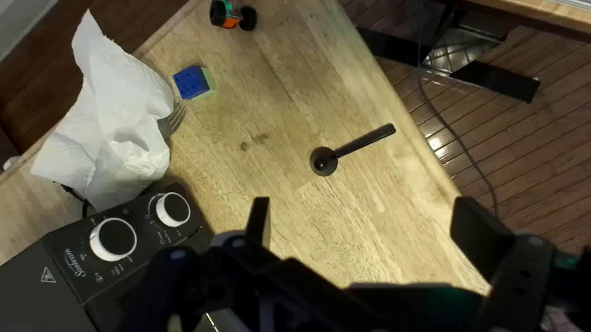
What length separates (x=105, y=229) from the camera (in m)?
0.334

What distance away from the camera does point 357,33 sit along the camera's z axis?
15.47 inches

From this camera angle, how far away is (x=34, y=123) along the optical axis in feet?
5.376

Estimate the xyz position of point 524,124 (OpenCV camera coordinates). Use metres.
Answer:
(0.766, -0.150, 1.146)

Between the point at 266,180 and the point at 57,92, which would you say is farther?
the point at 57,92

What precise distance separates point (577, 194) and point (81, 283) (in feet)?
4.646

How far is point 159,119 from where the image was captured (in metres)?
0.450

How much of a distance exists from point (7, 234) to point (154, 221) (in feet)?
1.277

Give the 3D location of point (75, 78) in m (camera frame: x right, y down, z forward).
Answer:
(-1.010, -0.410, 1.544)

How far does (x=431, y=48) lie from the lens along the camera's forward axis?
1.054 m

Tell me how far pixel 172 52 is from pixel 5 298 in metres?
0.327

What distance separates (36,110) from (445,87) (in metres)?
1.823

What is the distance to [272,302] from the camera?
0.305 ft

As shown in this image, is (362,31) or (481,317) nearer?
(481,317)

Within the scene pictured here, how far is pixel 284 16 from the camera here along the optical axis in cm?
40.9

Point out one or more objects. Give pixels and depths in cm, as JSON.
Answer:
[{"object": "black spoon", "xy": [323, 162], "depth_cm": 41.8}, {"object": "blue-green block", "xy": [191, 83], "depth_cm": 41.7}]

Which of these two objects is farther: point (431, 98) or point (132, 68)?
point (431, 98)

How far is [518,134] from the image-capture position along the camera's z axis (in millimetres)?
1156
